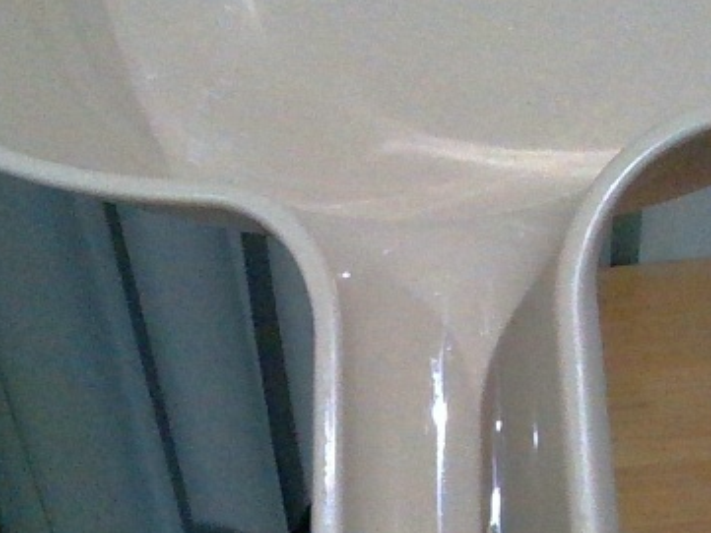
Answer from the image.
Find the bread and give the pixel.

This photo doesn't show any bread.

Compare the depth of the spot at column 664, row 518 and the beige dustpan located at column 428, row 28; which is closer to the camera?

Comparing the spot at column 664, row 518 and the beige dustpan located at column 428, row 28, the smaller distance from the camera belongs to the beige dustpan located at column 428, row 28.

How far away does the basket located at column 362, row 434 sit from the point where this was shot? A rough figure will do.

I don't see any basket in this image.

